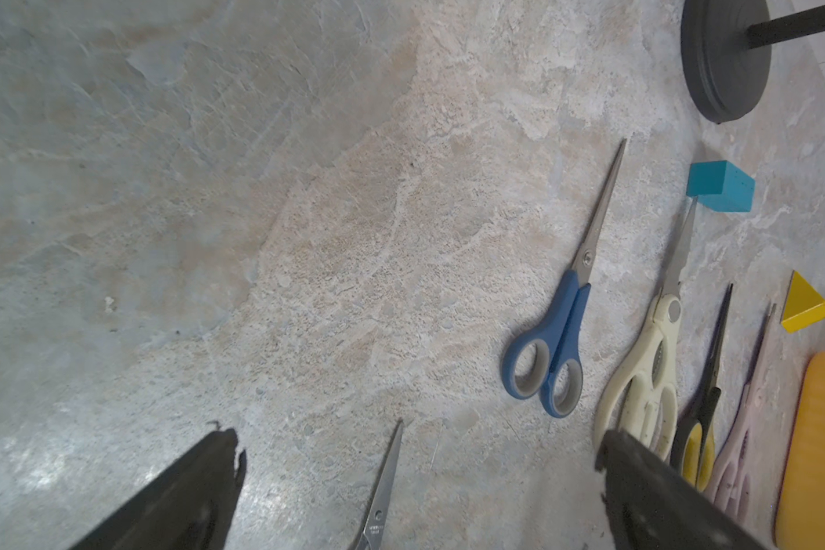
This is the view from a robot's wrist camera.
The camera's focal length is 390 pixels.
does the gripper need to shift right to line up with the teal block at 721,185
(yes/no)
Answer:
yes
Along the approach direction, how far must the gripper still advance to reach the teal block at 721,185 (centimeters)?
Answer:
20.3
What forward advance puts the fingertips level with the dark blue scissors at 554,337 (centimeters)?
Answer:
11.1
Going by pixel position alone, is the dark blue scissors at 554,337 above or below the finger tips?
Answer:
above
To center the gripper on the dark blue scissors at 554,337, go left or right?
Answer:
right
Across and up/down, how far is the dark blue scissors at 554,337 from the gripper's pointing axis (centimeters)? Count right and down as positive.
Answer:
[7.6, 6.8]
